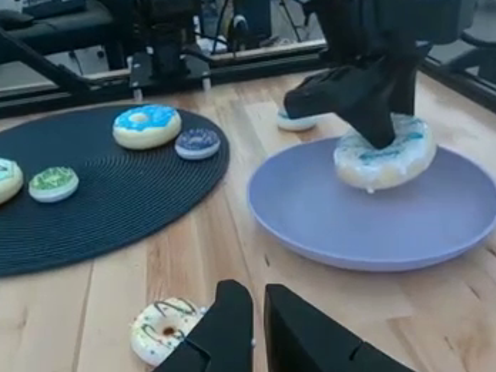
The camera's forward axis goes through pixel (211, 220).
**Question:** Tell me where the small cream donut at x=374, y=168 is, measured from the fingertips: x, y, z in centimeters, camera axes x right, y down, z forward.
**Answer:** (12.1, -6.3, 26.7)

